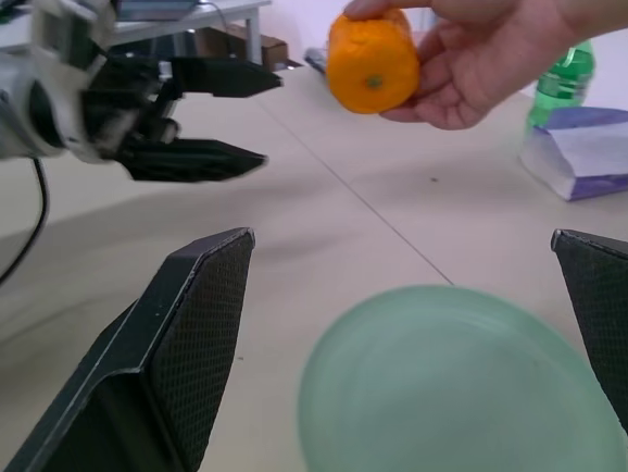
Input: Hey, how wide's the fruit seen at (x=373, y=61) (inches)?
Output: It's about 2.3 in across.
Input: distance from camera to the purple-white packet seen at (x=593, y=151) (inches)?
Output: Somewhere near 18.8 in.
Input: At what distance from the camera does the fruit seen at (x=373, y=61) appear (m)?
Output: I'd say 0.258 m.
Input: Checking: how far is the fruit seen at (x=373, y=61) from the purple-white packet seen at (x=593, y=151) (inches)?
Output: I get 13.6 in.
